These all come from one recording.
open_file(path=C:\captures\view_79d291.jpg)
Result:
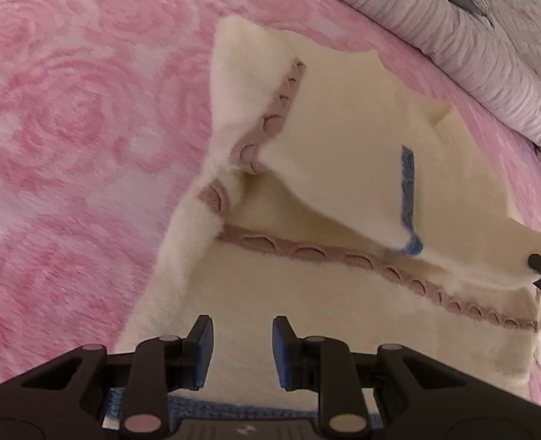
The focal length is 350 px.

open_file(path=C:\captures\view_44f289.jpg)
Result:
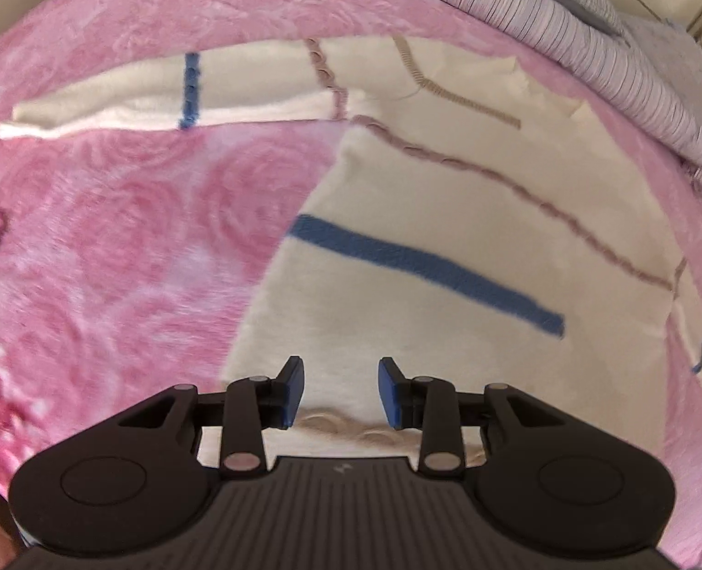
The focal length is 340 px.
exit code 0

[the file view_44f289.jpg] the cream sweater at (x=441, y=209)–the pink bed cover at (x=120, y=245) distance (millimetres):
235
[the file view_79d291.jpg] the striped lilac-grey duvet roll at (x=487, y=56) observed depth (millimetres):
440
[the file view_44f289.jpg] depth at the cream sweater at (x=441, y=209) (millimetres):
261
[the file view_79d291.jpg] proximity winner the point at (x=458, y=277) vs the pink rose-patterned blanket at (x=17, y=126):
pink rose-patterned blanket at (x=17, y=126)
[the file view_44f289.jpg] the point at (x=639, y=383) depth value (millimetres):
254
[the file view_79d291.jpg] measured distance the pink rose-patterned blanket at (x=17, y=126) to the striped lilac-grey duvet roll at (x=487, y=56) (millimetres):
588
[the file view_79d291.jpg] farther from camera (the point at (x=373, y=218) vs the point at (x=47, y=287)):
point at (x=373, y=218)
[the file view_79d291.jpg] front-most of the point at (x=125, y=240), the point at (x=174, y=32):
point at (x=125, y=240)
